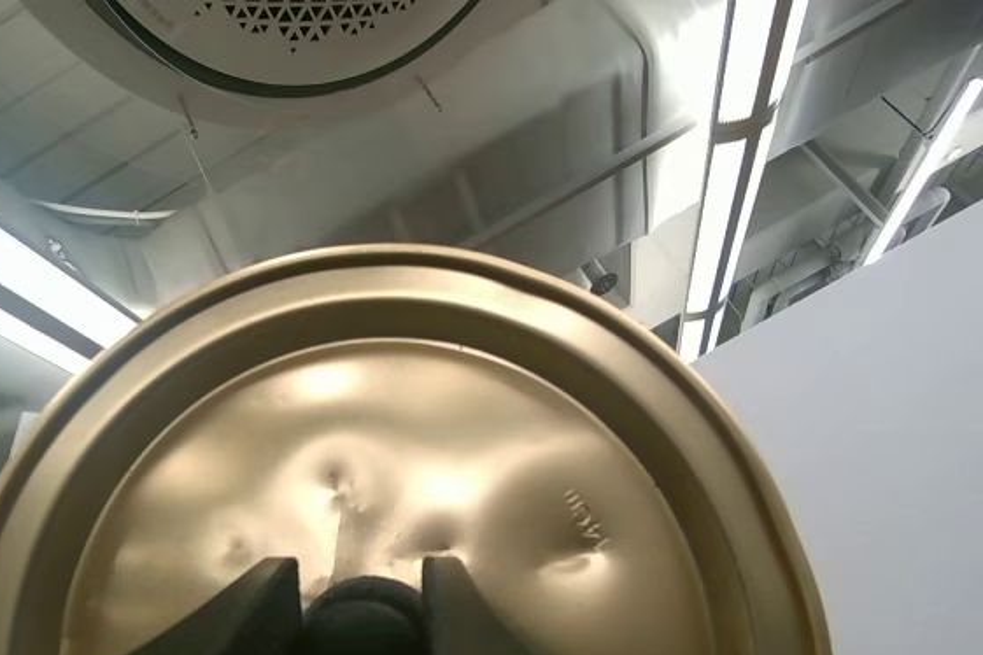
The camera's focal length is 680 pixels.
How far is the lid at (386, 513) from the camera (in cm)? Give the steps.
Real size ≈ 15.8 cm
Edges: (11, 464), (807, 568)
Apparent size = sqrt((807 - 11)^2 + (568 - 464)^2) = 803 px
Depth = focal length * real size / apparent size = 680 * 15.8 / 803 = 13.4 cm
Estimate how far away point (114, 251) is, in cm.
150.2
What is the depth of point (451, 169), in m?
1.628
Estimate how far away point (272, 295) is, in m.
0.145
